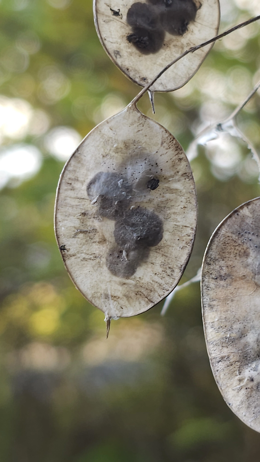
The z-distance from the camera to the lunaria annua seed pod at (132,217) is 8.8 cm.
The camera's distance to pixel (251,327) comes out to 8.4 cm.
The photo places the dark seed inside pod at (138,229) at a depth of 8.8 cm.
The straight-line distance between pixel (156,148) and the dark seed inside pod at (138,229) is 1.5 cm.
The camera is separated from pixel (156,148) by 8.6 cm.
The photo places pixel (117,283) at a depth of 8.7 cm.
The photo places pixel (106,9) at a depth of 9.1 cm.
